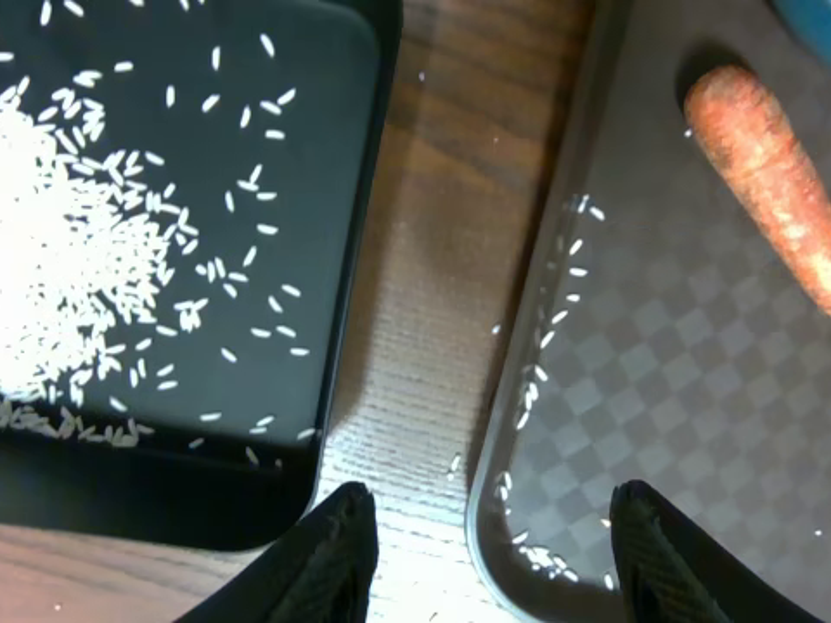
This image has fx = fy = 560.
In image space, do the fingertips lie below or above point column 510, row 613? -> The fingertips appear above point column 510, row 613 in the picture.
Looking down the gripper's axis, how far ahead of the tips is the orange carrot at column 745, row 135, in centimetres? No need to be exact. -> Around 12 centimetres to go.
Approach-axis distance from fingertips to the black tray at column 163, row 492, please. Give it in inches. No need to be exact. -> Still 3 inches.
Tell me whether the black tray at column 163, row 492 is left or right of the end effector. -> Going by the photo, left.
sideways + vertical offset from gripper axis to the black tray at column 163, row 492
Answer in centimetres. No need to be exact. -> The sideways and vertical offset from the gripper's axis to the black tray at column 163, row 492 is 11 centimetres to the left and 7 centimetres down.
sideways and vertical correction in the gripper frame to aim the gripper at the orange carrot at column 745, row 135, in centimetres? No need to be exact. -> To line the gripper up with the orange carrot at column 745, row 135 in its own frame, it should move 8 centimetres to the right and 4 centimetres up.
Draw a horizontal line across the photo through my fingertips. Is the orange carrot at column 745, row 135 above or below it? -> In the photo, the orange carrot at column 745, row 135 is above the fingertips.
